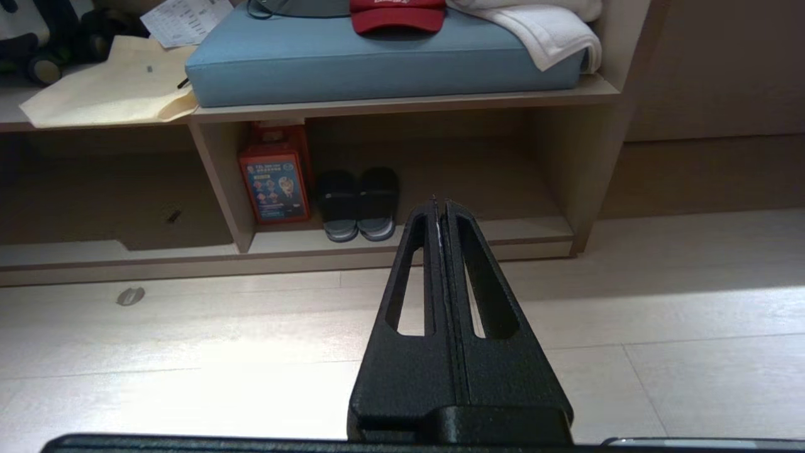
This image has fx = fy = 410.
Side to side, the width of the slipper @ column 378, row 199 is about 4 in.
